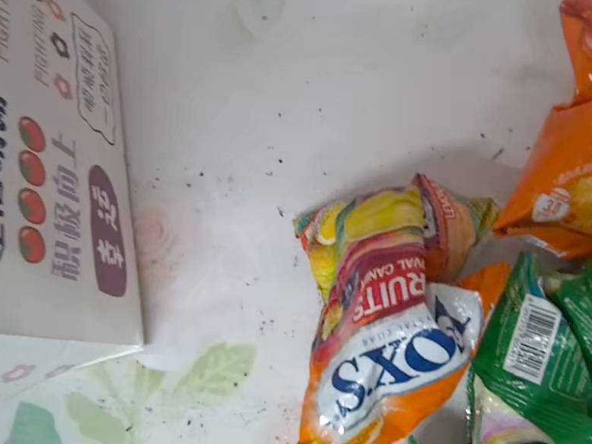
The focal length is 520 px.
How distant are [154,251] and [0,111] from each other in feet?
0.368

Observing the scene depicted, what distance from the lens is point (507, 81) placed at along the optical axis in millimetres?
297

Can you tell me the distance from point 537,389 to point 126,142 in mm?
289

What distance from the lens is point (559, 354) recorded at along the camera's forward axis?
0.713 feet

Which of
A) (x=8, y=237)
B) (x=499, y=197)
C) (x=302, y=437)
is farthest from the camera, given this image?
(x=499, y=197)

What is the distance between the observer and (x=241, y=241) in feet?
1.061

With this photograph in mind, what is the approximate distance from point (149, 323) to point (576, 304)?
242mm

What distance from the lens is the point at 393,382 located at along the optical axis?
0.206 meters

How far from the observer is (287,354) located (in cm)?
29.9

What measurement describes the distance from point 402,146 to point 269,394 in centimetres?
15.6

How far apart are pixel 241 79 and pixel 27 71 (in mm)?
119

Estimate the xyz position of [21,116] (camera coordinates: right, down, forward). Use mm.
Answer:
(-122, -45, 266)

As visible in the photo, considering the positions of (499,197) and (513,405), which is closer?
(513,405)

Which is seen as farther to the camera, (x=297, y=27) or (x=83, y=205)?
(x=297, y=27)

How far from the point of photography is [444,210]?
24.2 centimetres

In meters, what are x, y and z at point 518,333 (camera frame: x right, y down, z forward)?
(0.107, 0.051, 0.229)

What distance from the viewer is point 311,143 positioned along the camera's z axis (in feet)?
1.067

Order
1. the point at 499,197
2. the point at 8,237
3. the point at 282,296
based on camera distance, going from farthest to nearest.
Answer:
1. the point at 282,296
2. the point at 499,197
3. the point at 8,237

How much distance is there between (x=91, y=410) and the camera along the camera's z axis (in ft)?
1.070

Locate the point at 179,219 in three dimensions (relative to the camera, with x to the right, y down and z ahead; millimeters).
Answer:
(-69, 0, 339)

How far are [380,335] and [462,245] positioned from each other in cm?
6.9

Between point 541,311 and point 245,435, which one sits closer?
point 541,311

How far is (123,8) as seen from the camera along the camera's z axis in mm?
391
